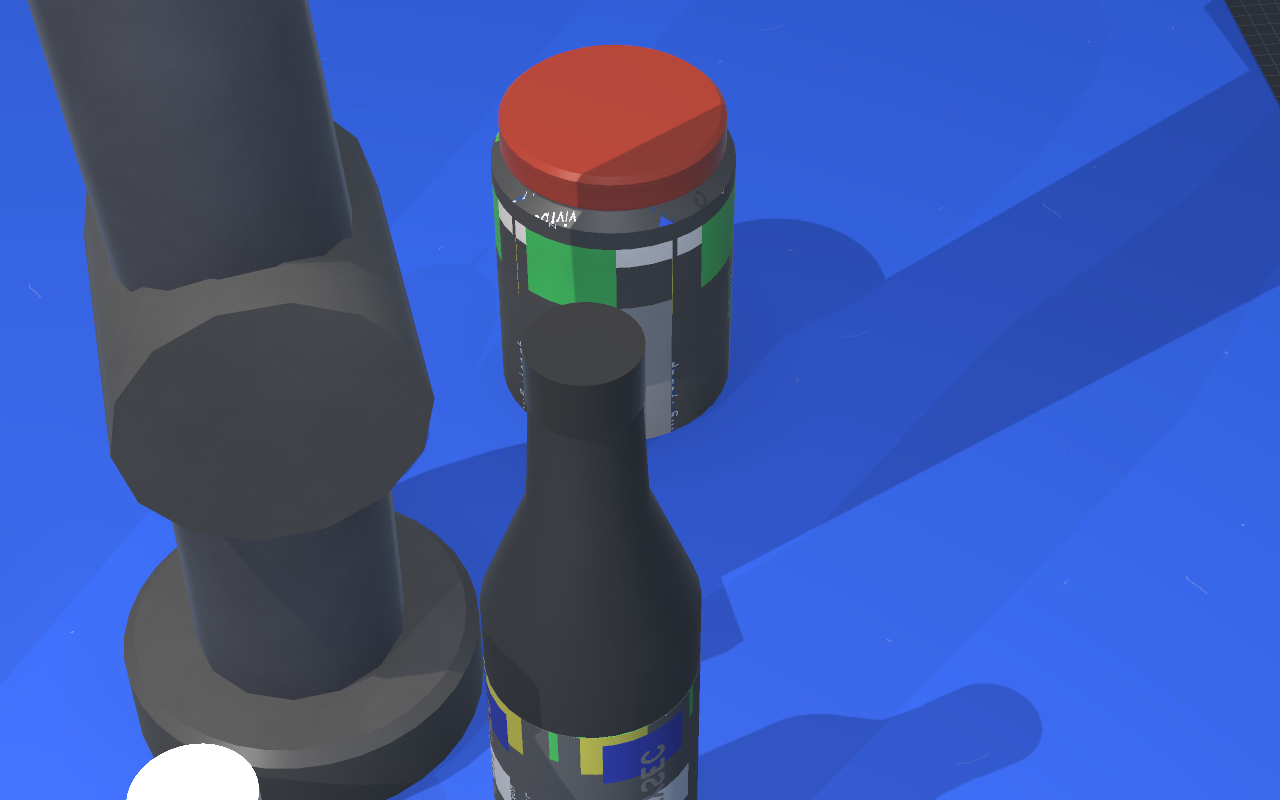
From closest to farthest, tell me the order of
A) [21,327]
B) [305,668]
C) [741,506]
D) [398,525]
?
[305,668], [398,525], [741,506], [21,327]

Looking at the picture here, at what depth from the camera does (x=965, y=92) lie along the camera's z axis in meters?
1.019

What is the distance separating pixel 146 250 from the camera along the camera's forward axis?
0.608 metres

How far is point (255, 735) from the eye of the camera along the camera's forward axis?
0.724 meters

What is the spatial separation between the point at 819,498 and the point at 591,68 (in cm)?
17.5

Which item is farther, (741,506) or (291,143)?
(741,506)

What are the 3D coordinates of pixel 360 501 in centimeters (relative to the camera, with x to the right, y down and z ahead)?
(-7.9, 2.9, 66.0)

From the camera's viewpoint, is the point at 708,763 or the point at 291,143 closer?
the point at 291,143

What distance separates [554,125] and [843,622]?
0.648ft

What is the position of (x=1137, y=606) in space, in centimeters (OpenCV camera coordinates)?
(17.2, 7.2, 80.6)

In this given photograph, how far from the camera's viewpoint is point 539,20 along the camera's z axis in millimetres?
1059

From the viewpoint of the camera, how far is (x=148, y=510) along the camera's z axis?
0.841m

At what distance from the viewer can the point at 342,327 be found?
2.013ft

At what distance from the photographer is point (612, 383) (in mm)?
554

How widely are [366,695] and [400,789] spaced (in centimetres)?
3.4

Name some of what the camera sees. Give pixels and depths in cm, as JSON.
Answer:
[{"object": "bottle", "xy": [590, 586], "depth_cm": 59.4}]

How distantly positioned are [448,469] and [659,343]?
0.309ft

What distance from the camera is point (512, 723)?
0.632m
